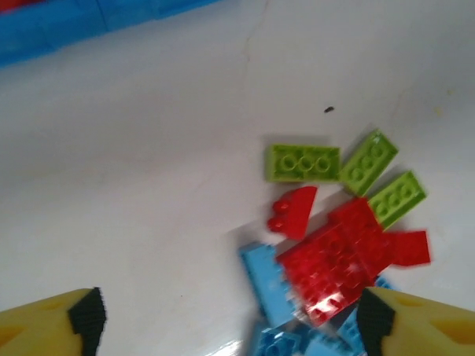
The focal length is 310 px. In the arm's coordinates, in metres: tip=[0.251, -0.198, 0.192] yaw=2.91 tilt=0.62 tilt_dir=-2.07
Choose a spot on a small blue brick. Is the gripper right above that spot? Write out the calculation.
Small blue brick: at (271, 288)
Where the gripper would land: (191, 259)
Offset right in the image ~ 0.061 m
Offset up in the image ~ -0.023 m
Image right, in the arm's axes = (cos(yaw), sin(yaw)) = (cos(2.91), sin(2.91)) = (-0.973, 0.230)
Image up, in the arm's axes = (-sin(yaw), cos(yaw)) = (-0.230, -0.973)
Move = offset right * image right + offset up * image up = 0.061 * (-0.973, 0.230) + (-0.023) * (-0.230, -0.973) = (-0.054, 0.036) m
Target = tip + move = (0.251, -0.198) + (-0.054, 0.036) = (0.197, -0.162) m
Distance to move = sqrt((-0.054)**2 + 0.036**2) = 0.065 m
Lined up (within 0.02 m)? 0.065 >= 0.02, so no
